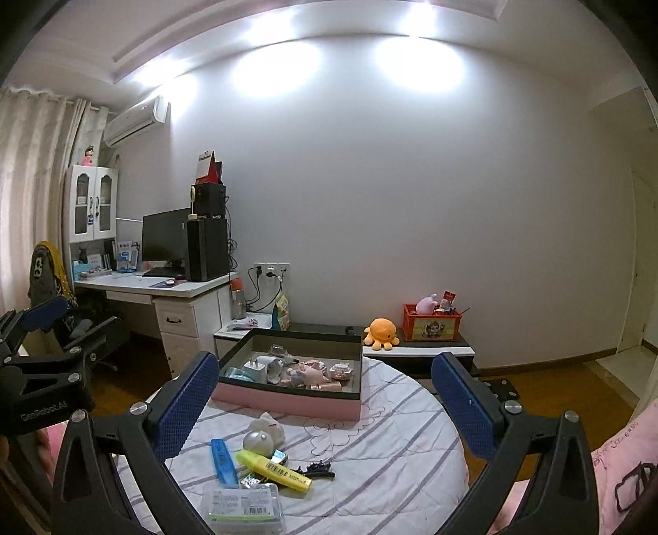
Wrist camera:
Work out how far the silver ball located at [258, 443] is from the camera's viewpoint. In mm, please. 275
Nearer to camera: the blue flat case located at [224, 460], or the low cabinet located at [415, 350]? blue flat case
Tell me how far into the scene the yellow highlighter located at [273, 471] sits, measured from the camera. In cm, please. 24.2
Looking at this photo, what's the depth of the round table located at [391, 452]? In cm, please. 29.3
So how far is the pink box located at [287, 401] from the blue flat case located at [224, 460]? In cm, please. 15.1
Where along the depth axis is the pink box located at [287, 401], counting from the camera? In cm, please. 38.3
